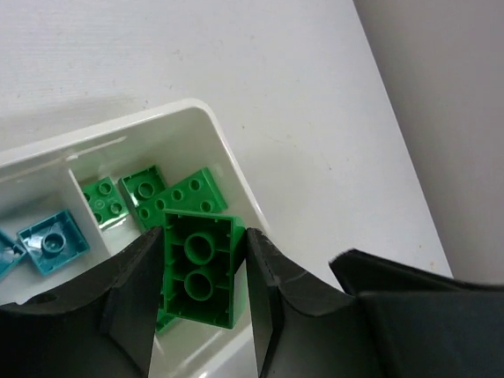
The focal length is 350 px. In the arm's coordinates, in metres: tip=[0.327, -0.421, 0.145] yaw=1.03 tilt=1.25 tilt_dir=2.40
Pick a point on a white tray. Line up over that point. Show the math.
White tray: at (19, 186)
Spot straight below the gripper: (210, 235)
Error right in the picture ≈ -0.077 m
Error up in the picture ≈ 0.033 m
Picture right, in the arm's axes = (cos(yaw), sin(yaw)) = (cos(1.03), sin(1.03)) = (0.515, 0.857)
Picture up, in the arm's axes = (-sin(yaw), cos(yaw)) = (-0.857, 0.515)
Move = error right · picture right + error up · picture up = -0.077 · (0.515, 0.857) + 0.033 · (-0.857, 0.515) = (-0.068, -0.049) m
Target = tip + move = (0.327, -0.421) + (-0.068, -0.049) = (0.259, -0.470) m
Length of the move = √((-0.068)² + (-0.049)²) = 0.084 m
Lined up before moving (within 0.02 m)? 0.084 ≥ 0.02, so no
